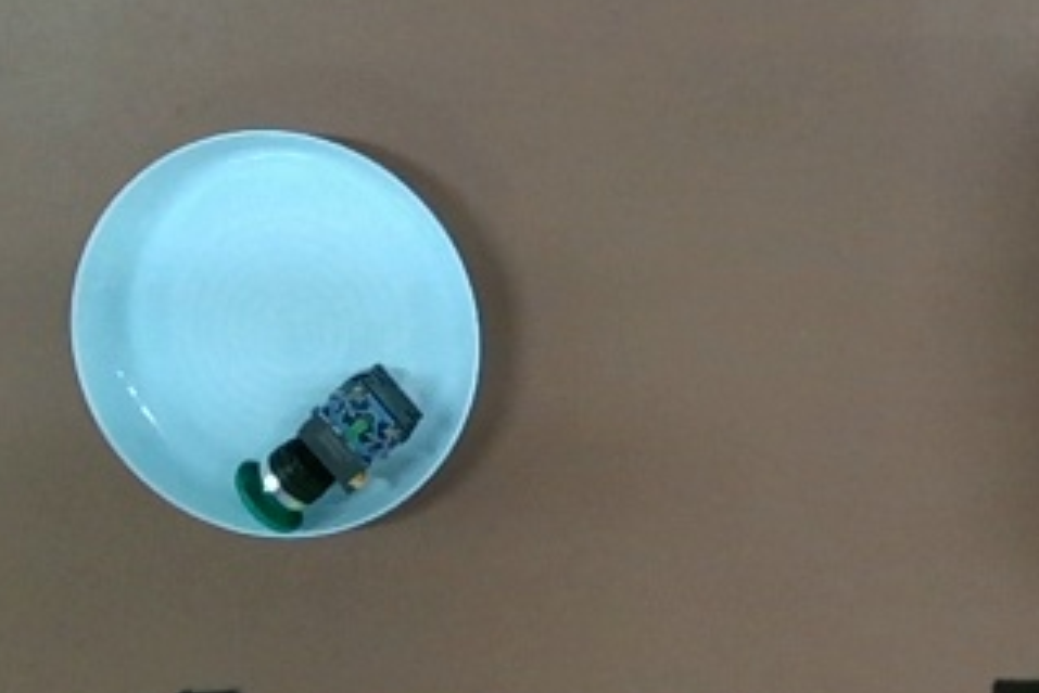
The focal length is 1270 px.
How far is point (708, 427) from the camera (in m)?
0.572
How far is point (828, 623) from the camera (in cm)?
58.1
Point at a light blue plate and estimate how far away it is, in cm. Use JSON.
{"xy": [265, 268], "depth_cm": 56.9}
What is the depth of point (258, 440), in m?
0.578
